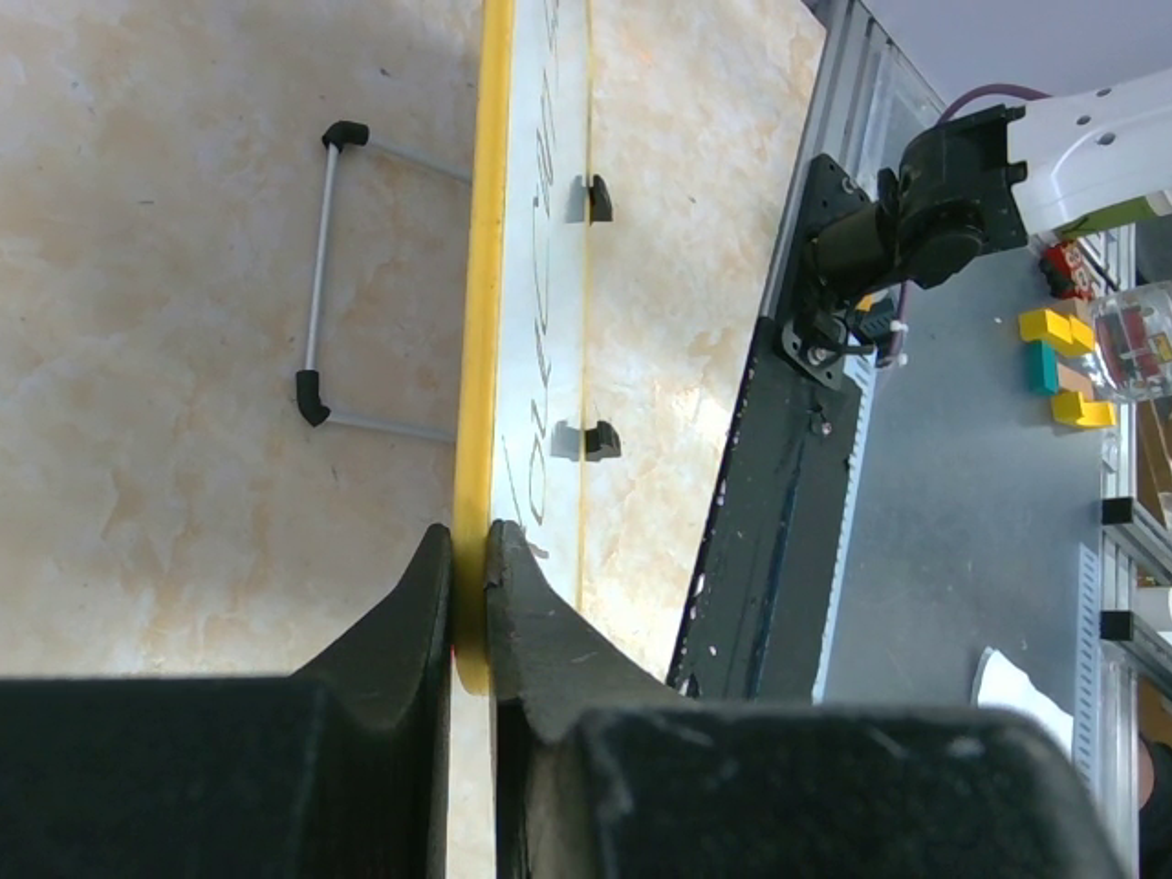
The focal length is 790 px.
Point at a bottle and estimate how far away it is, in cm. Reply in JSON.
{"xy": [1165, 325], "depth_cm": 79.0}
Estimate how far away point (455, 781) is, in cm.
7.7
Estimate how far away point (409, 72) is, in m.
0.433
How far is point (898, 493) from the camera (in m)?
0.611
